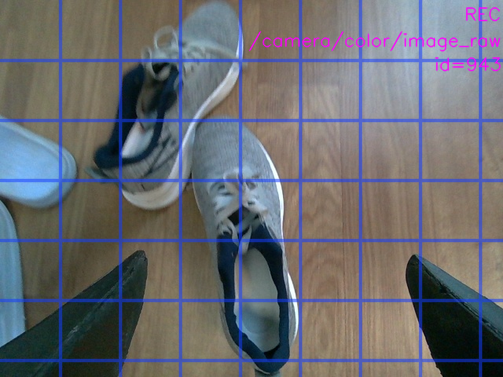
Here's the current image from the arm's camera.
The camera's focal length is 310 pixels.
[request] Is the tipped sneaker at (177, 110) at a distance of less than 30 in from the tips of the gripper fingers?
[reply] yes
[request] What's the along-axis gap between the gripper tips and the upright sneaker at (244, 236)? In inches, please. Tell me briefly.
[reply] Something like 5.5 in.
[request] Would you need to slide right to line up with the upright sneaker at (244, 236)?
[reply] no
